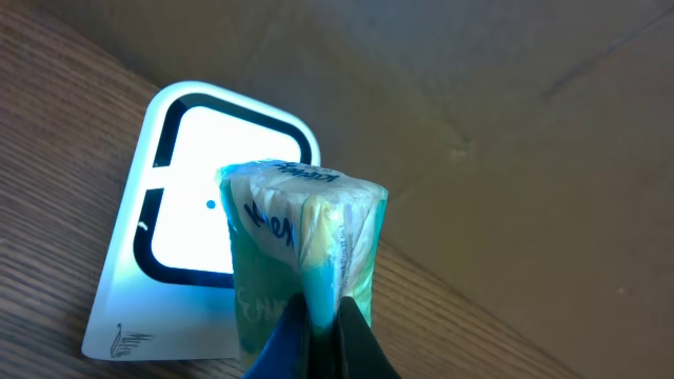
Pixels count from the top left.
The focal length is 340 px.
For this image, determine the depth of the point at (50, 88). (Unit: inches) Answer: 8.3 inches.
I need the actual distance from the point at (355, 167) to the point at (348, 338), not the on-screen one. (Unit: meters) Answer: 0.209 meters.
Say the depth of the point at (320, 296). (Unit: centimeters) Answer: 8.2 centimeters.
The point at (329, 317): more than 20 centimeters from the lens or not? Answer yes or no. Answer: No.
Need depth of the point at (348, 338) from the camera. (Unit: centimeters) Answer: 6.9 centimeters.
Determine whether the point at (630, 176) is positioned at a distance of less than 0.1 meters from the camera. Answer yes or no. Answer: No.
